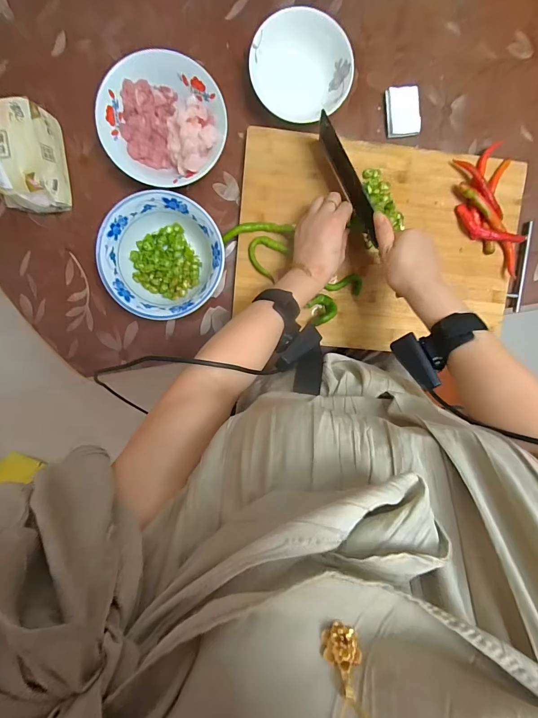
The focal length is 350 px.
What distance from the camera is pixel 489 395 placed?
1.153ft

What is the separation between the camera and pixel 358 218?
0.550 meters

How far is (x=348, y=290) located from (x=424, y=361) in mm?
198

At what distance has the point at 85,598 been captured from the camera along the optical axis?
0.410 feet

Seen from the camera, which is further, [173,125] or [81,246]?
[81,246]

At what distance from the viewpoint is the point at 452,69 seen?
21.34 inches

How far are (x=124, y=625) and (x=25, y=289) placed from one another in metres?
0.604

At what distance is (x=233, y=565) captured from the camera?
0.133 m

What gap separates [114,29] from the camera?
1.702 feet

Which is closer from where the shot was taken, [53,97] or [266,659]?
[266,659]

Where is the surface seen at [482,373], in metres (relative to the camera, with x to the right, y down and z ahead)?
(0.220, 0.015, 0.357)

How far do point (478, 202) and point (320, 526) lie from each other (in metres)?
0.576

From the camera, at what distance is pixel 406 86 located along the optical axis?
529 mm

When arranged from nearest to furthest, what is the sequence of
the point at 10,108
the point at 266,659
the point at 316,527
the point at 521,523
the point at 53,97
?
the point at 266,659, the point at 316,527, the point at 521,523, the point at 10,108, the point at 53,97

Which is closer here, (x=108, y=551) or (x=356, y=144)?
(x=108, y=551)

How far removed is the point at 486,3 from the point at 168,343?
72.5cm

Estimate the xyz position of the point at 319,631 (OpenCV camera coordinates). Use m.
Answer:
(0.019, 0.101, 0.129)

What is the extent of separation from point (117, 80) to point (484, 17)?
1.842 feet

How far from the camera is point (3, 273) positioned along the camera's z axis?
1.869 ft

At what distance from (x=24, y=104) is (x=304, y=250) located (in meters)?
0.420

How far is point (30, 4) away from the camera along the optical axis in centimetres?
50.9

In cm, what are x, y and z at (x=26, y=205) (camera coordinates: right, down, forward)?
(-36.9, -23.4, 52.9)

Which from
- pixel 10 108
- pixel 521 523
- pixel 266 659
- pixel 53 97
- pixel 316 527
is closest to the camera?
pixel 266 659
